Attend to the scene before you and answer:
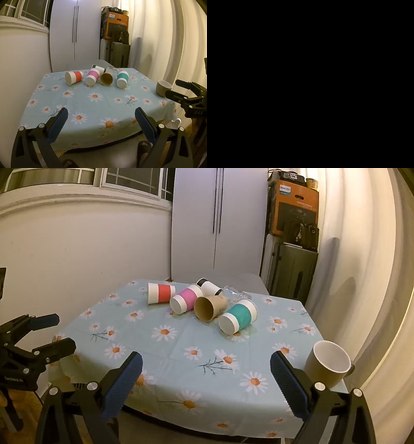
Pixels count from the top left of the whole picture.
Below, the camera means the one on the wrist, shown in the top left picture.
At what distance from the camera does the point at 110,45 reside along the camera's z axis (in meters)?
1.269

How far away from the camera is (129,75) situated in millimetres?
610

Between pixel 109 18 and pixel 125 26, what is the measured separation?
1.100ft

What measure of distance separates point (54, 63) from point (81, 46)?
63.3 cm

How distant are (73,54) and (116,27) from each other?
3.103ft

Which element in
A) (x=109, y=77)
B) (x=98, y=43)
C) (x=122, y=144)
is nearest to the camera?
(x=109, y=77)

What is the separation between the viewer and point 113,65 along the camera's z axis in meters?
1.350

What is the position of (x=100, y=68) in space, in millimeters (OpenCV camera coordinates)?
(-18, -97, 529)

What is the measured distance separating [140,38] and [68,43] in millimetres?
1261

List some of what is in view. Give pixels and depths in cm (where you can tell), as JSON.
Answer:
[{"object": "olive mug", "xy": [163, 88], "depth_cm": 36.0}, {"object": "white cupboard", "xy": [75, 28], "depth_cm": 126.5}, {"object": "clear glass", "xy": [113, 69]}, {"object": "curtain", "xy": [162, 41], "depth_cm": 72.5}, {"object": "red-banded cup", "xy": [74, 78], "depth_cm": 42.1}, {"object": "light blue daisy cloth", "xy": [95, 103], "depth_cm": 33.3}]

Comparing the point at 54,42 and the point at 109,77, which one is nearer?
the point at 109,77

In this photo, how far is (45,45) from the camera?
42.53 inches

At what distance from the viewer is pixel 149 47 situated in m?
0.979

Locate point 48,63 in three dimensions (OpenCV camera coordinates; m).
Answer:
(-1.060, -0.410, 1.359)

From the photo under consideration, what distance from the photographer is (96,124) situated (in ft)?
0.794

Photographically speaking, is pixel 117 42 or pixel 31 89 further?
pixel 117 42

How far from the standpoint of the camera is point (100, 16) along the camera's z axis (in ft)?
4.158

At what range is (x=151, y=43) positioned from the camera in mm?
933
